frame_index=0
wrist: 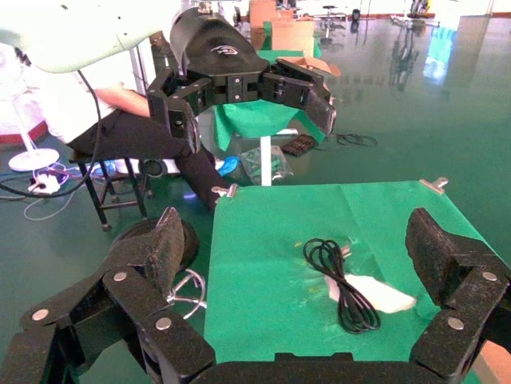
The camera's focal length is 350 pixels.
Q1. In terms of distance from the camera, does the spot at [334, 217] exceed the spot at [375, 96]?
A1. Nope.

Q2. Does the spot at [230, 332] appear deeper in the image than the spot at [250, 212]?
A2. Nope.

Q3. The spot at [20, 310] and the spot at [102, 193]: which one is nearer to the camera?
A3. The spot at [20, 310].

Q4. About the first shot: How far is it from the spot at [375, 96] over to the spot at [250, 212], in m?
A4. 3.3 m.

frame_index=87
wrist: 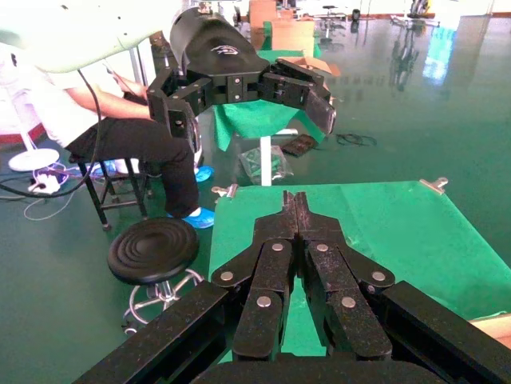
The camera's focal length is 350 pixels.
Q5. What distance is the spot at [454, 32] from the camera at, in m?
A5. 5.4 m.

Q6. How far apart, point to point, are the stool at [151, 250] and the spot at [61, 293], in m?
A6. 0.7 m.

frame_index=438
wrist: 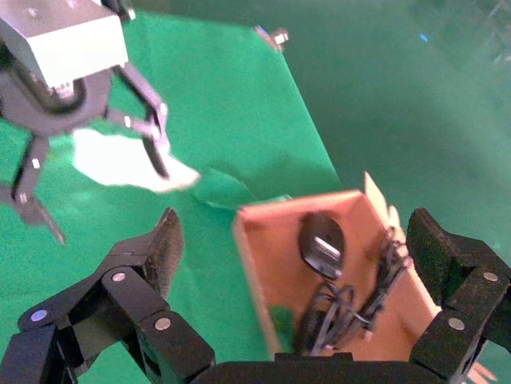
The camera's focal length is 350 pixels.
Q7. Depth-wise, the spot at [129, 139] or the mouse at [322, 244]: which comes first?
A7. The mouse at [322, 244].

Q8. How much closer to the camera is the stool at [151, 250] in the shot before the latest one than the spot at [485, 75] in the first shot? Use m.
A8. 2.9 m.

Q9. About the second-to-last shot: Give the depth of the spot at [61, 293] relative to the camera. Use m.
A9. 1.6 m.

